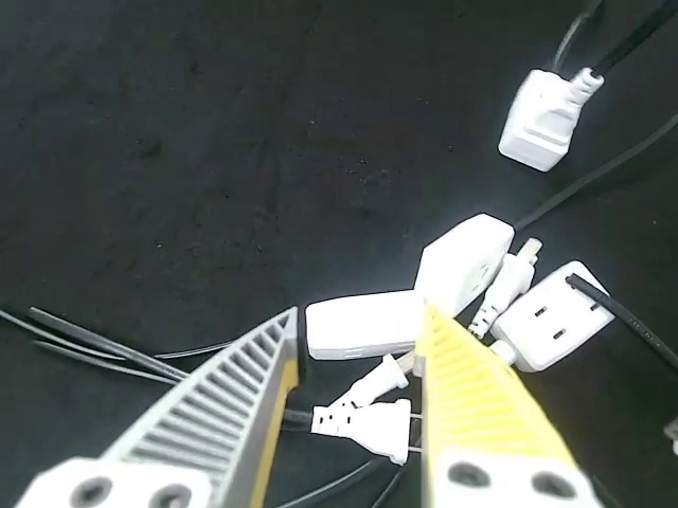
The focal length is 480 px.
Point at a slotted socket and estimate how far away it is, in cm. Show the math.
Location: (550, 318)
Edges: (514, 349), (599, 283)
Apparent size = √((599 - 514)² + (349 - 283)²) = 108 px
Physical size ≈ 4.8 cm
Depth = focal length × physical size / apparent size = 480 × 4.8 / 108 = 21.3 cm
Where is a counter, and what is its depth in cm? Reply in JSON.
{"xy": [159, 159], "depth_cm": 23.9}
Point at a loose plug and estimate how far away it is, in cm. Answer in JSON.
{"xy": [366, 418], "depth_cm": 19.0}
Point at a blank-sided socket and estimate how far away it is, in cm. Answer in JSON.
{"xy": [355, 322], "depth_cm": 19.2}
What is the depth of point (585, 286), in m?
0.211
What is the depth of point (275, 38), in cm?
27.4
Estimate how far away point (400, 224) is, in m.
0.240
